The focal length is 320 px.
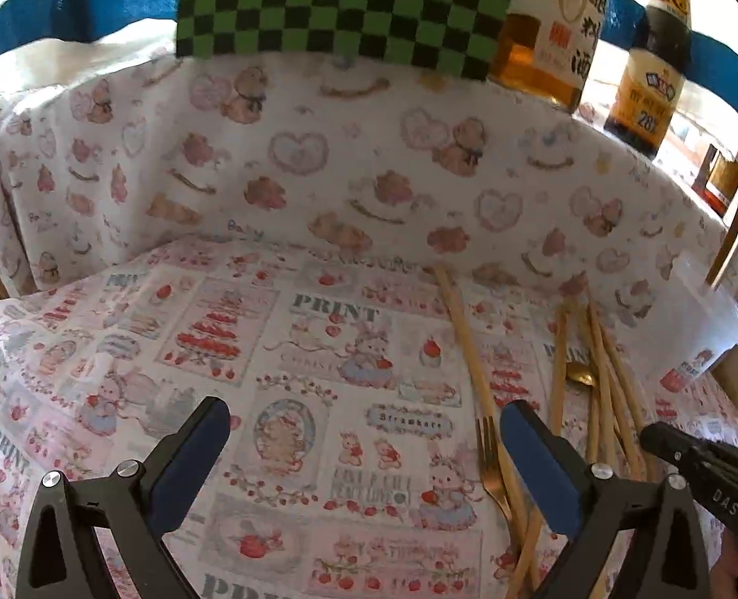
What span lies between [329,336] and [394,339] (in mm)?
38

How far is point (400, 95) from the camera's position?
153 millimetres

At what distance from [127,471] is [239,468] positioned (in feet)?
0.226

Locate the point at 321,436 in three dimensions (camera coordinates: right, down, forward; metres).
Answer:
(-0.022, 0.062, 0.136)

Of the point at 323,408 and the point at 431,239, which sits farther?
the point at 431,239

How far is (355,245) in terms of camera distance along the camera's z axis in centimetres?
23.0

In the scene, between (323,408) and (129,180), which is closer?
(323,408)

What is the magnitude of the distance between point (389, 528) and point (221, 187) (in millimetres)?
220

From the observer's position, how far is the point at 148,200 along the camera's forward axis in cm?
19.4

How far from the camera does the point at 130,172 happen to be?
7.02 inches

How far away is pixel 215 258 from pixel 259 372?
0.105 meters

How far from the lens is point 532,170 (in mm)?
178

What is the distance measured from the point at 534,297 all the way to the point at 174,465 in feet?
0.865

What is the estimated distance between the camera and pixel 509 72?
15.5 cm

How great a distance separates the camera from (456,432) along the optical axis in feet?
0.483

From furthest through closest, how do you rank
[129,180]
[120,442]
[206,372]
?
[129,180] → [206,372] → [120,442]

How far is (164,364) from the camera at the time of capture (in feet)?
0.474

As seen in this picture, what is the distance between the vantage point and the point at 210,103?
15.2 cm

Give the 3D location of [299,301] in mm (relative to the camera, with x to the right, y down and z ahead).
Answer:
(-43, 1, 197)

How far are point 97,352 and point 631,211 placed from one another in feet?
1.274

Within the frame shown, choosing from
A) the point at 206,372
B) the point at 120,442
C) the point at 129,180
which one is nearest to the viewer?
the point at 120,442

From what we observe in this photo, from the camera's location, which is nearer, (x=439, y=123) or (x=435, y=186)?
(x=439, y=123)

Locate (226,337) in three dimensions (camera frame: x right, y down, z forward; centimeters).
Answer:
(-8.0, 2.1, 16.7)
